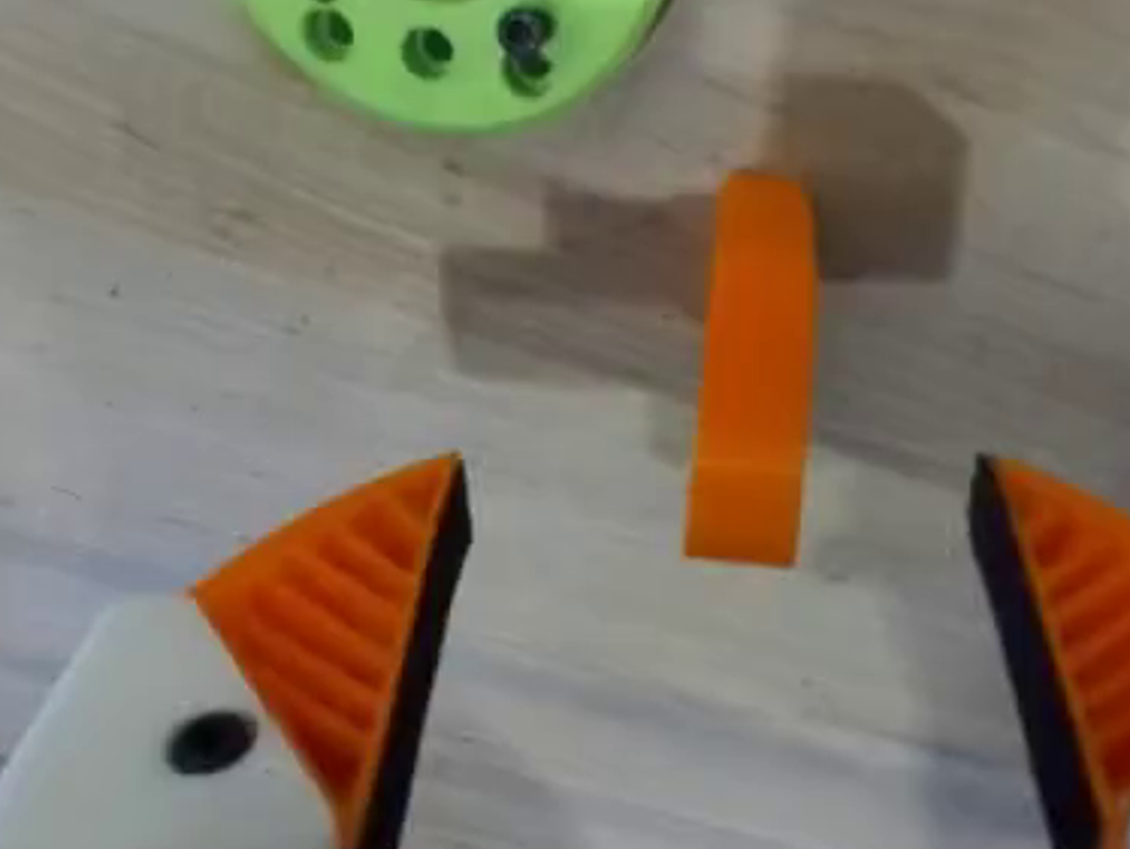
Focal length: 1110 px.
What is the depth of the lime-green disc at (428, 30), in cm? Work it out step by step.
Actual size ~ 7.3 cm
Edges: (264, 30), (648, 30)
Size in pixels = 648 - 264 = 384 px
Depth = focal length * actual size / size in pixels = 1110 * 7.3 / 384 = 21.1 cm
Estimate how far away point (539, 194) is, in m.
0.24
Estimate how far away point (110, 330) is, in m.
0.27
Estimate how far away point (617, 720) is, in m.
0.33
